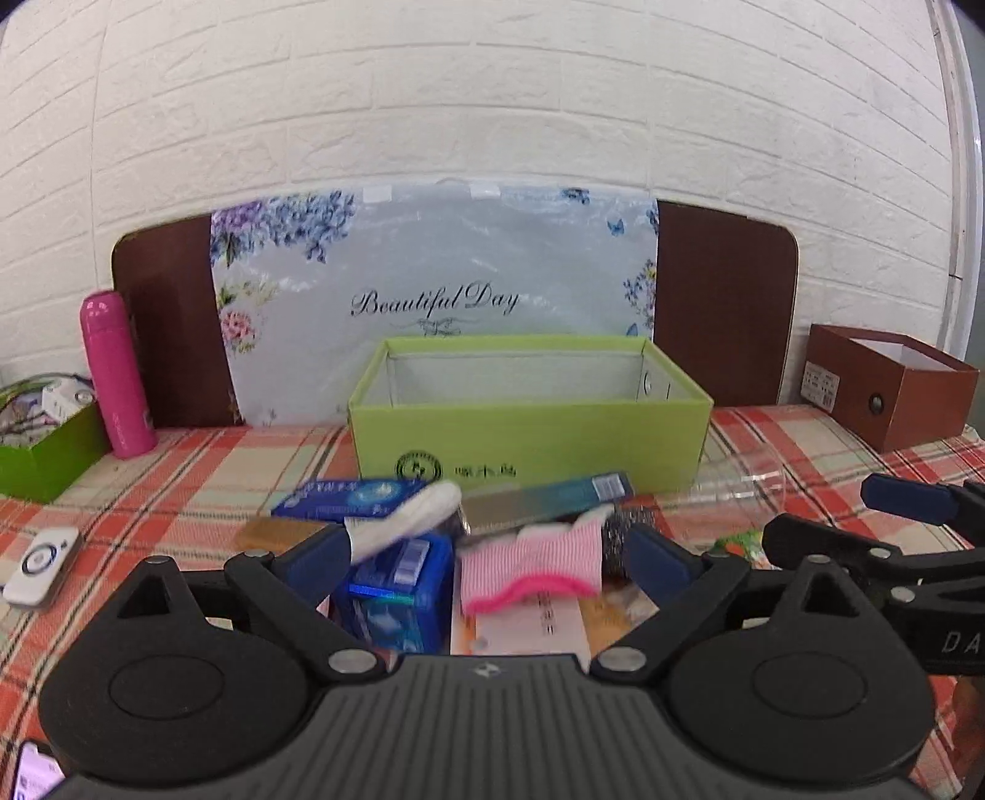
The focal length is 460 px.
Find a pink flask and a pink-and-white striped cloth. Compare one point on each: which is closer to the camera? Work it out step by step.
Pink flask: pixel (117, 375), depth ≈ 39.0 cm
Pink-and-white striped cloth: pixel (533, 567), depth ≈ 20.6 cm
Depths: 20.6 < 39.0
Closer to the camera: pink-and-white striped cloth
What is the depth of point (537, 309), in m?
0.464
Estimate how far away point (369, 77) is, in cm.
36.7
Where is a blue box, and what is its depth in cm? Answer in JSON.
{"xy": [401, 591], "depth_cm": 21.2}
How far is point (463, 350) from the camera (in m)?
0.464
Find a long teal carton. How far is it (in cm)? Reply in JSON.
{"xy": [548, 496], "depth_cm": 29.2}
